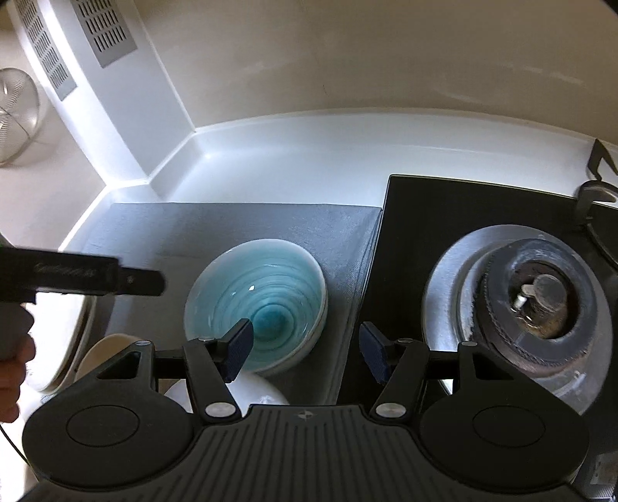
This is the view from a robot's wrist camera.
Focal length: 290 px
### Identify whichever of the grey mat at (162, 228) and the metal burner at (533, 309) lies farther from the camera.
grey mat

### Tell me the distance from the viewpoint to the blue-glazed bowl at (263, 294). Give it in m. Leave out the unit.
0.271

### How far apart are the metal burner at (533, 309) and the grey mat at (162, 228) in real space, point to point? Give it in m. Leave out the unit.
0.456

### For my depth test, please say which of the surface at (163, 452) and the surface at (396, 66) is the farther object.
surface at (396, 66)

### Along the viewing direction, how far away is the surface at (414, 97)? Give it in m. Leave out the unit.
0.326

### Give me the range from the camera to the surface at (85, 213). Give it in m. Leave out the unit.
0.424

